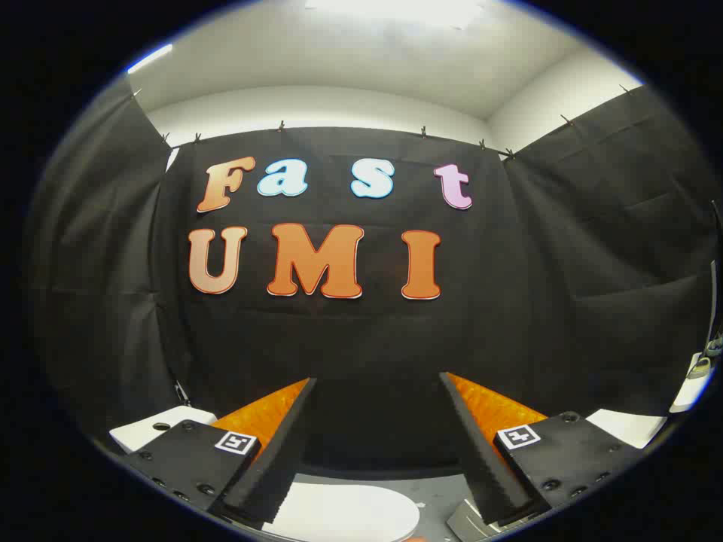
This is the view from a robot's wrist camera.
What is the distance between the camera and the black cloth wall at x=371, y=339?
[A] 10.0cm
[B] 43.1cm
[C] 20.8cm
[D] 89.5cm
D
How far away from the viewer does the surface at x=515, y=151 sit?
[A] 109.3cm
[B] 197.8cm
A
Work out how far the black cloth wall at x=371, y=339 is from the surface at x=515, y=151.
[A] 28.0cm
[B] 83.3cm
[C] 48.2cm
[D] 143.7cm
D
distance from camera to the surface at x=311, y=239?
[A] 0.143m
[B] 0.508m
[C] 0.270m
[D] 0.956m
D
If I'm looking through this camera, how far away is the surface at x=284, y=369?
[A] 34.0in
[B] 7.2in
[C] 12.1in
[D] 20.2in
A
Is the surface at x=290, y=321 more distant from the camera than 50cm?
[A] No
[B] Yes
B
